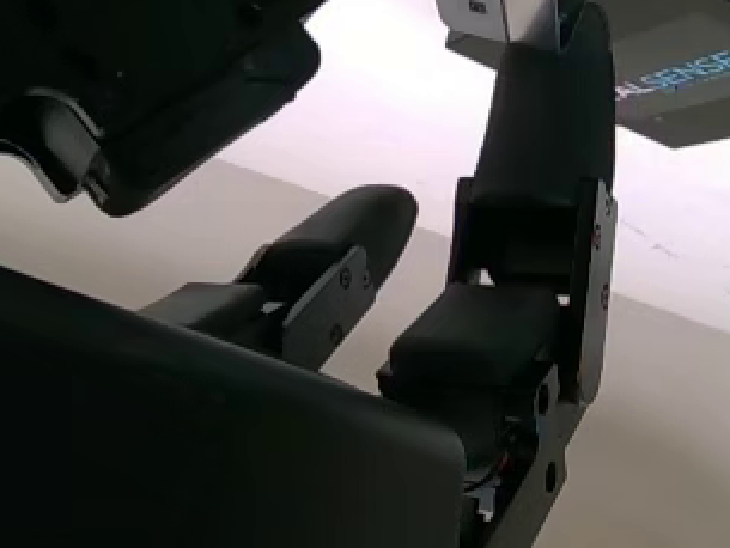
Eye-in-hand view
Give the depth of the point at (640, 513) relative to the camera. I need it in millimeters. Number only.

816

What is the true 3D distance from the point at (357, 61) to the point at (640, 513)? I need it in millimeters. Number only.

554

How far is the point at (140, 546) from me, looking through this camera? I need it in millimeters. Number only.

67

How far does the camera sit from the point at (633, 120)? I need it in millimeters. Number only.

296

